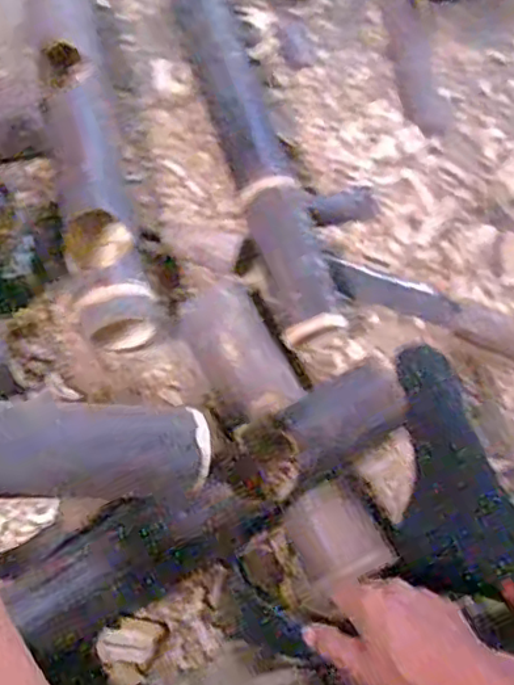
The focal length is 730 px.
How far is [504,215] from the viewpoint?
832mm

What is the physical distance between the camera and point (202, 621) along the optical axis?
0.656 m

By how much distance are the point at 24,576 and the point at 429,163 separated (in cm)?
60.7

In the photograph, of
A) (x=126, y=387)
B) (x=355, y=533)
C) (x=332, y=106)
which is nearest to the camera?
(x=355, y=533)

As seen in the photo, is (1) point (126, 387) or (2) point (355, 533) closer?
(2) point (355, 533)

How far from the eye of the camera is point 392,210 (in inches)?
32.10

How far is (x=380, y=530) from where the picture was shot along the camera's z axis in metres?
0.651

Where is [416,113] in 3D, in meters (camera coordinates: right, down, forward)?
(0.185, -0.265, 0.903)

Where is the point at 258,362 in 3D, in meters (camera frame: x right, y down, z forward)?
(0.001, 0.021, 0.703)

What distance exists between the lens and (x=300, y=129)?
84.1cm

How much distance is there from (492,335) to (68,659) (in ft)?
1.693

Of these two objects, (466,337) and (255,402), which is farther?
(466,337)

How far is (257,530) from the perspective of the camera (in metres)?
0.672

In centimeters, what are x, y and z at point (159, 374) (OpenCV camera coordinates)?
(-9.9, 3.4, 73.7)

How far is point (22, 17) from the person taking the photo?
2.911 feet

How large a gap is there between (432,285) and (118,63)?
43.3 cm

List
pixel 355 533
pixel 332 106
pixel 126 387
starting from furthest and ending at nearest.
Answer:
pixel 332 106 > pixel 126 387 > pixel 355 533

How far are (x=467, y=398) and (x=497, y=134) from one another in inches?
12.66

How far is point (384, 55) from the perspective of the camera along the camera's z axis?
0.915m

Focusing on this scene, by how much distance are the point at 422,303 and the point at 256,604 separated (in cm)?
34.8

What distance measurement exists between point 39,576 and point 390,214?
1.690 ft

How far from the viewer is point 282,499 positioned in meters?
0.672

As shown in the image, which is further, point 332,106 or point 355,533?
point 332,106
